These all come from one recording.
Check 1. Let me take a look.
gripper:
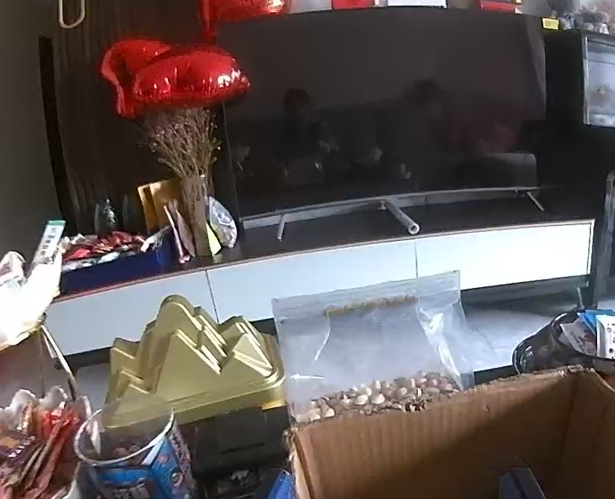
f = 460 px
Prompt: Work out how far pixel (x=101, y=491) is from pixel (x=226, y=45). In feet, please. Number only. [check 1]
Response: 5

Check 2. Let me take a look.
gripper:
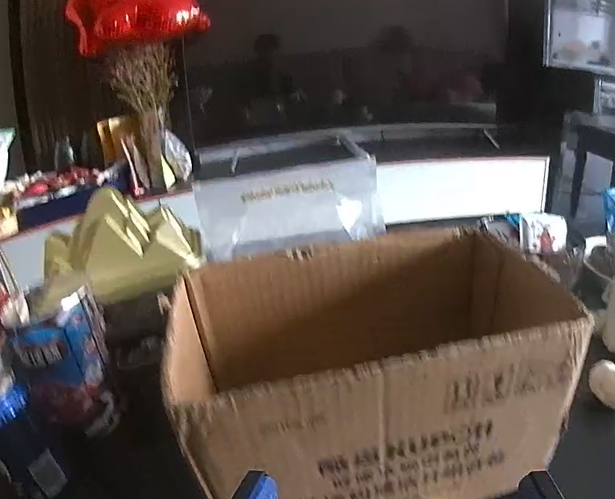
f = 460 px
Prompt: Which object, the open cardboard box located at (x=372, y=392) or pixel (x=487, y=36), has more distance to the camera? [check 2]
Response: pixel (x=487, y=36)

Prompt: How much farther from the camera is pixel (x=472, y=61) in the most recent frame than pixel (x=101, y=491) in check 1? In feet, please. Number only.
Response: 4

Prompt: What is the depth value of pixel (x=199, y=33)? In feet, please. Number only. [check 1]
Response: 5

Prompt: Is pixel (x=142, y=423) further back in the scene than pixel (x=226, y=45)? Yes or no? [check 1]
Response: no

